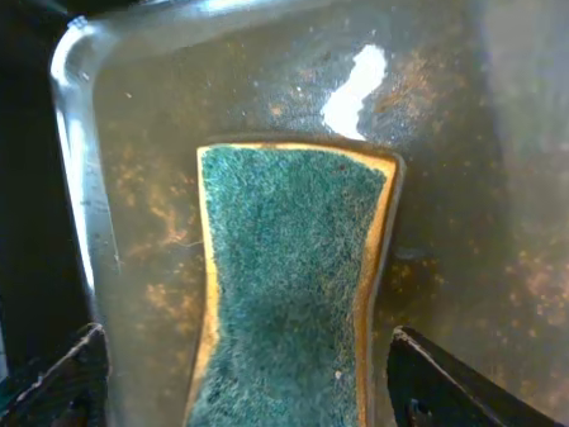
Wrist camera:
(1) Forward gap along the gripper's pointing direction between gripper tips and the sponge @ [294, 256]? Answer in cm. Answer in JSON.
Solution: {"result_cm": 2}
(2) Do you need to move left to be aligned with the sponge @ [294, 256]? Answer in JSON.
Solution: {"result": false}
